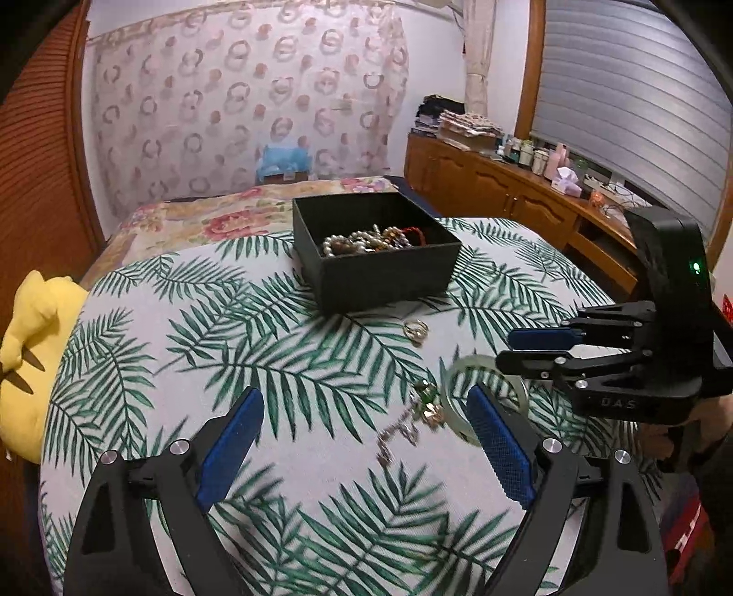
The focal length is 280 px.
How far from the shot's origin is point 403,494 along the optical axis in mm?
135

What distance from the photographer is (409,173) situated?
2.119 meters

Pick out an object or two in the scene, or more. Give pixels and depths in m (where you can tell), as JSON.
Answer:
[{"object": "pale green bangle", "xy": [481, 361]}, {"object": "black box", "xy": [376, 270], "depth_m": 0.217}, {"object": "bench", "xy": [138, 348], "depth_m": 0.183}, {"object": "gold ring", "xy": [415, 329]}]

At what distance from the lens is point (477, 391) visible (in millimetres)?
105

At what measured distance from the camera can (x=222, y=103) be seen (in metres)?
1.309

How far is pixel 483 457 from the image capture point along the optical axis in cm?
15.3

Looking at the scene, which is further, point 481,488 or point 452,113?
point 452,113

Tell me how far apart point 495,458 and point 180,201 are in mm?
1509

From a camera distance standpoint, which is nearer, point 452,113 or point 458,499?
point 458,499

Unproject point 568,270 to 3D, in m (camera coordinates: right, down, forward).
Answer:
(0.310, -0.064, 0.349)

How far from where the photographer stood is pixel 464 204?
5.347 feet

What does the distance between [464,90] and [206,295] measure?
248.3cm

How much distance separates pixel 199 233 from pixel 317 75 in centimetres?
145.7

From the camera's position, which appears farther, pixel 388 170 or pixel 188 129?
pixel 388 170

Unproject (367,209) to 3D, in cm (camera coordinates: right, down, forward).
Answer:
(0.1, -11.9, 31.2)

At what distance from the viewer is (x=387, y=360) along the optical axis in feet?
0.679

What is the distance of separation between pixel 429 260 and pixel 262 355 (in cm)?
15.4

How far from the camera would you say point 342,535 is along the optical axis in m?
0.115
